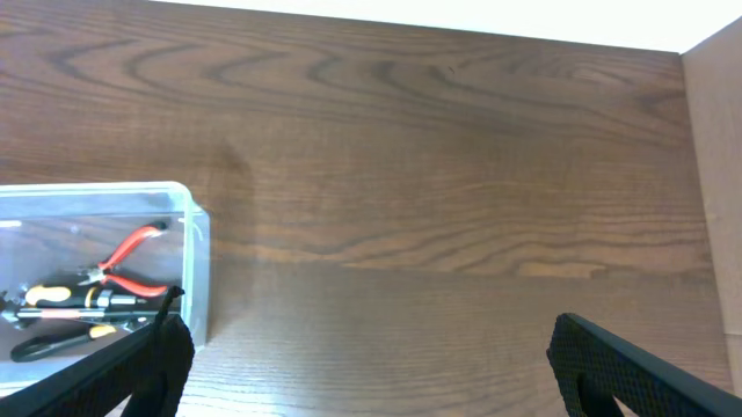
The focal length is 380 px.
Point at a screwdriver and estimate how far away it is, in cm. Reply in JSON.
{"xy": [60, 295], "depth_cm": 40.1}
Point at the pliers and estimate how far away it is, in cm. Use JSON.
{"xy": [99, 273], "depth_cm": 42.0}
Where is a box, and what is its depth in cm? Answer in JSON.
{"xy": [67, 221], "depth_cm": 44.9}
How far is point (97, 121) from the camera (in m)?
0.48
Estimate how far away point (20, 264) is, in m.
0.43
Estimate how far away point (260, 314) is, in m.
0.44
